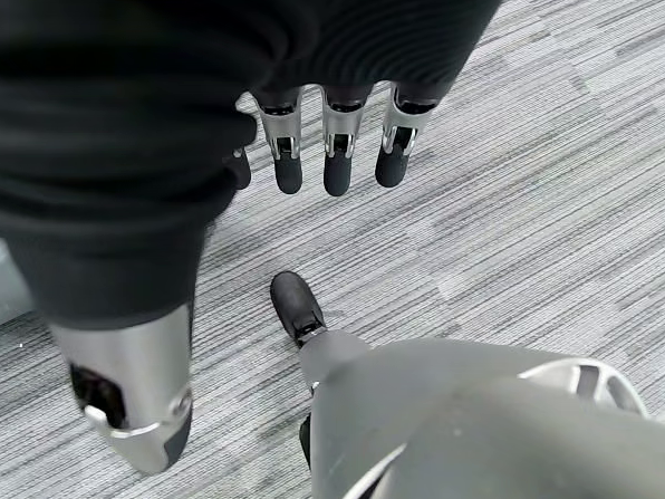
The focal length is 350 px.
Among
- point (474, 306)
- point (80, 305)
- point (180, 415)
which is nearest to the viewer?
point (80, 305)

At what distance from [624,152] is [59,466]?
1.07m

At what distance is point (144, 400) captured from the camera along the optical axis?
0.10 meters

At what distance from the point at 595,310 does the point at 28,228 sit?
0.78 meters

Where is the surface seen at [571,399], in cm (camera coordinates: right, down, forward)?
(6.9, 4.3, 10.3)

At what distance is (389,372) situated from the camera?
149mm

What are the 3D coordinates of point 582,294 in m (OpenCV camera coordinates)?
(0.434, 0.079, 0.636)

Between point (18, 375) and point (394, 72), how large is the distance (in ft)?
2.13

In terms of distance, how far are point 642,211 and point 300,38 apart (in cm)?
82.3

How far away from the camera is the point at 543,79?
2.258 ft

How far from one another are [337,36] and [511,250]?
0.64 m

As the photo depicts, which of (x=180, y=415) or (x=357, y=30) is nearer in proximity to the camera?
(x=357, y=30)

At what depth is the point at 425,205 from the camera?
2.012 ft

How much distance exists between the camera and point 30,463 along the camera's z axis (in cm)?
45.9

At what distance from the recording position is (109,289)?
6.4 centimetres

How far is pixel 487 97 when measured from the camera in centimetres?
66.6

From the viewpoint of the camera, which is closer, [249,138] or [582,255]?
[249,138]

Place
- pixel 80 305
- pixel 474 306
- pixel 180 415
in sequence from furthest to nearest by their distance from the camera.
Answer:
1. pixel 474 306
2. pixel 180 415
3. pixel 80 305

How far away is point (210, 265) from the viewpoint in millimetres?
545

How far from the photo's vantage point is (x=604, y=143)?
0.68 metres

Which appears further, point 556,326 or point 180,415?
point 556,326

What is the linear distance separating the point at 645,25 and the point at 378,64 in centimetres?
98.1

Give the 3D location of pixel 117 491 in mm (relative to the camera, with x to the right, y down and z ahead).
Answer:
(-313, 352, 473)
